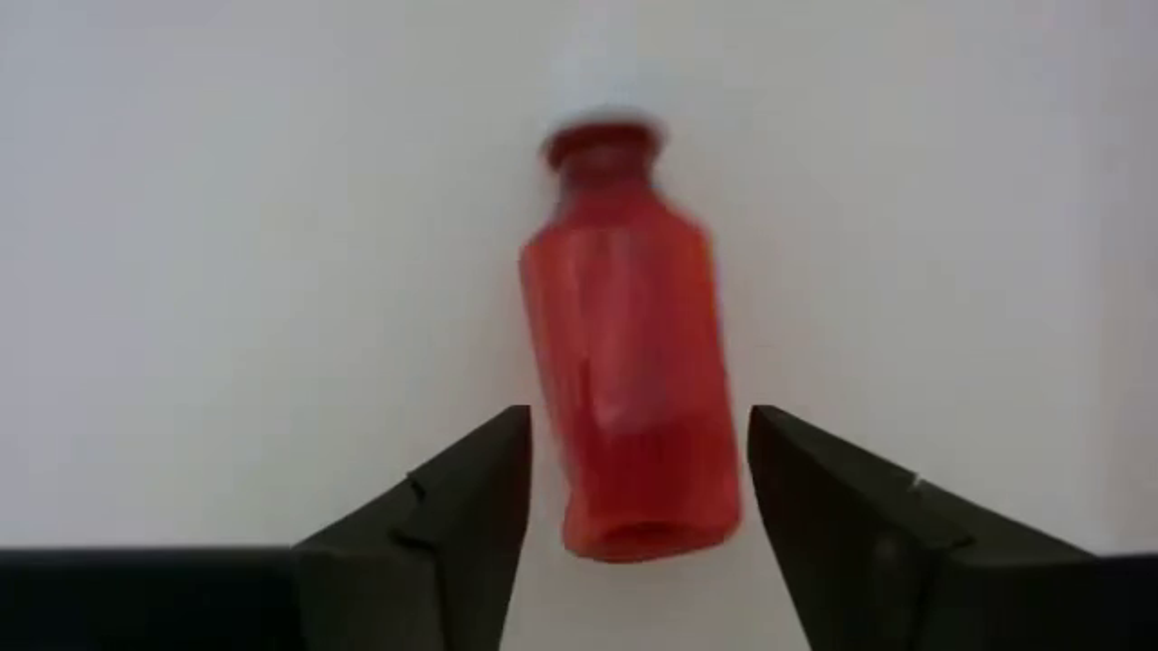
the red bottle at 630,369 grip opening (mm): 35
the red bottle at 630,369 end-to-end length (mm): 89
